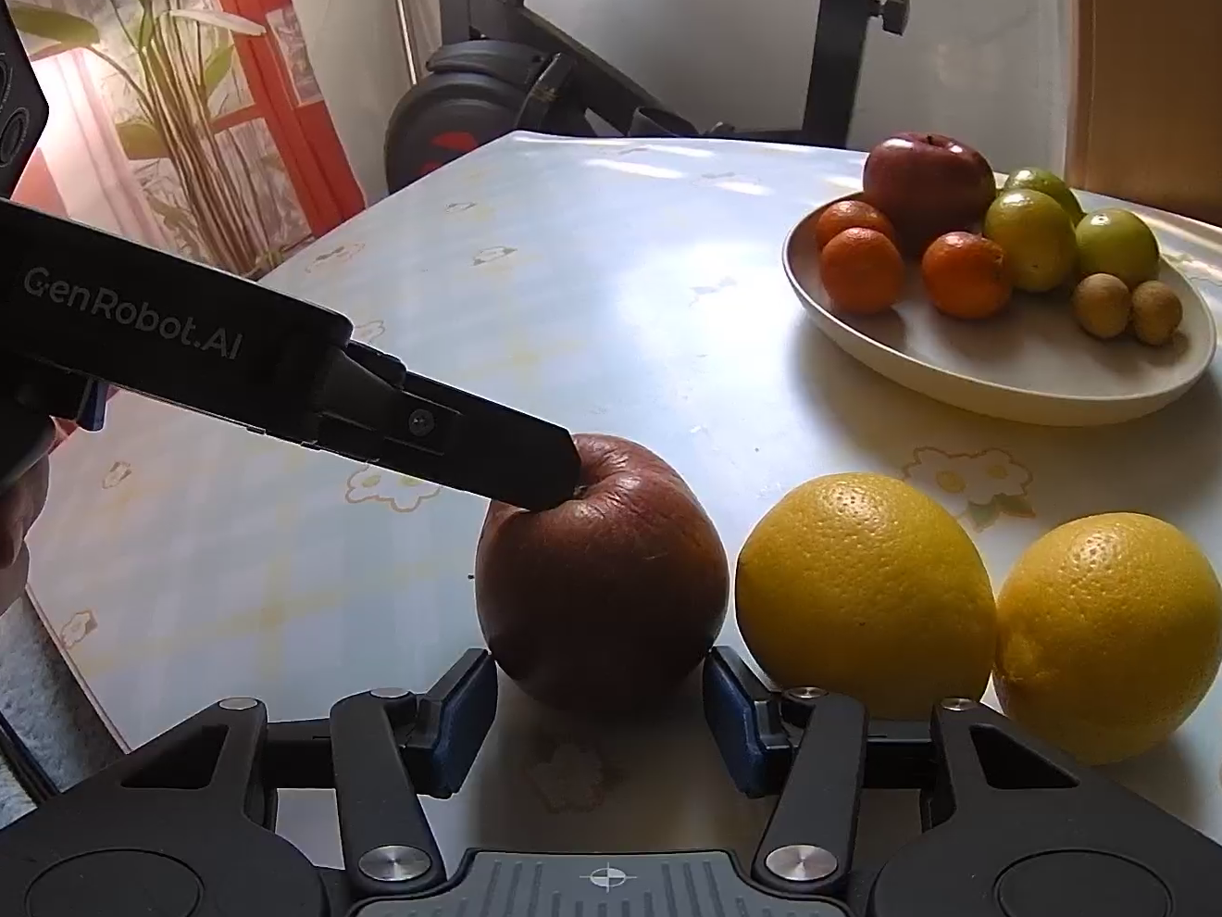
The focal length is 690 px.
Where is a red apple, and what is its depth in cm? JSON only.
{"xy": [603, 596], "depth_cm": 12.0}
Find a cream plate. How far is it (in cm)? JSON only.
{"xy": [1029, 362], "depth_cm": 23.1}
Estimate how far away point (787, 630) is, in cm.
13.3
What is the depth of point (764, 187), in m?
0.406
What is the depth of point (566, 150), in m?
0.549
